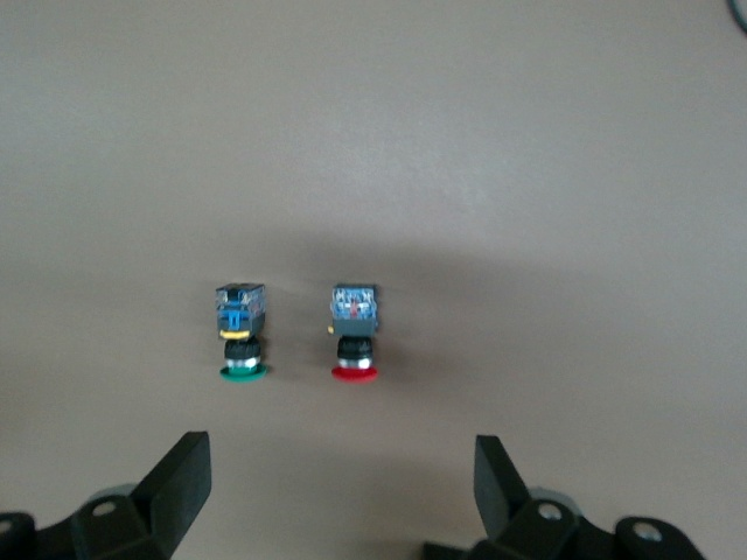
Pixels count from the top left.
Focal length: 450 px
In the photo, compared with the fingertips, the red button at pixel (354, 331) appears higher.
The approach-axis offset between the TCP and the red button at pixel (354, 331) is 19.8 centimeters.
